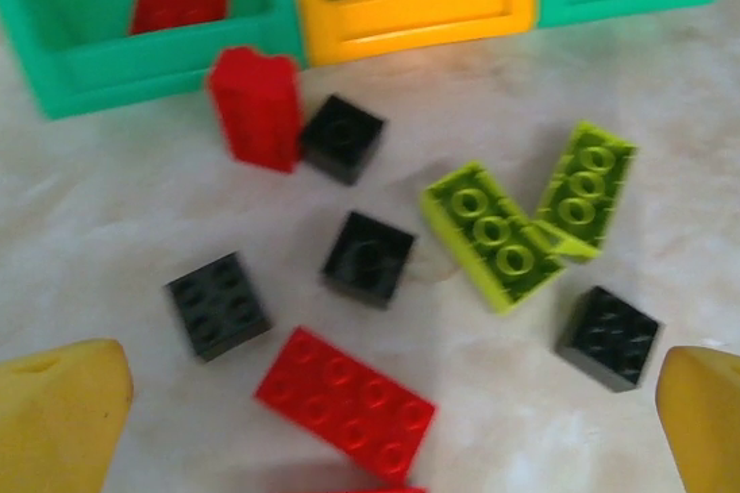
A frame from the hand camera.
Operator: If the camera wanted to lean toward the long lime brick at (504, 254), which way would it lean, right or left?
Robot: right
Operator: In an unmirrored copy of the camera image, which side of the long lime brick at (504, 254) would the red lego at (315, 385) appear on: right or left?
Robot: left
